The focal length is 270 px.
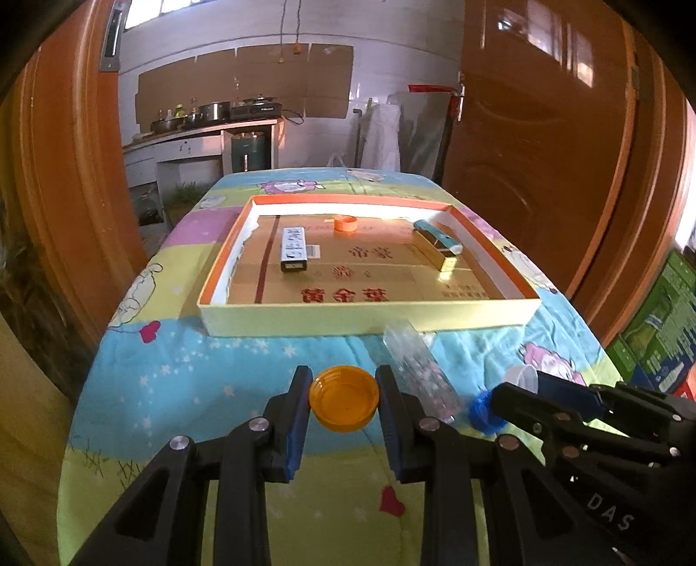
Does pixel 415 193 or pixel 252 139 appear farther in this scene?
pixel 252 139

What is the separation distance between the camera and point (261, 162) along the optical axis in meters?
1.524

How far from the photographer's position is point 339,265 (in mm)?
263

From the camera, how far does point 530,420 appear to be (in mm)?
93

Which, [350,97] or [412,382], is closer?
[412,382]

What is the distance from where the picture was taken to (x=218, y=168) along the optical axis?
5.107 ft

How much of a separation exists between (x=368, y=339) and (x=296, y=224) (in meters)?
0.203

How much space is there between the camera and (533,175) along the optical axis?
543 millimetres

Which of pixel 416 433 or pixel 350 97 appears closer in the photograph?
pixel 416 433

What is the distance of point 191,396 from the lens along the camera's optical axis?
149 mm

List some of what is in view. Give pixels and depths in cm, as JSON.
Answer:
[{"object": "orange bottle cap", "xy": [344, 404], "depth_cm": 10.7}, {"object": "blue cap", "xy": [480, 409], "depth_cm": 14.4}, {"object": "shallow cardboard tray", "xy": [365, 320], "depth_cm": 19.4}]

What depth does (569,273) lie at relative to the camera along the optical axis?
0.469 metres

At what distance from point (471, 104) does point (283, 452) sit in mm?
1190

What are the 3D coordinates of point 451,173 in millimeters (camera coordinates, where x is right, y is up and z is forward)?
(469, 575, 1010)

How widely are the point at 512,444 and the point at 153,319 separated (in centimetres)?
25.9

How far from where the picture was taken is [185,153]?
1265 mm

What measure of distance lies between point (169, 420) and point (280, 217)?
294 mm

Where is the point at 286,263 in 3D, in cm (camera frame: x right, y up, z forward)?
(-5.4, 3.8, 24.0)
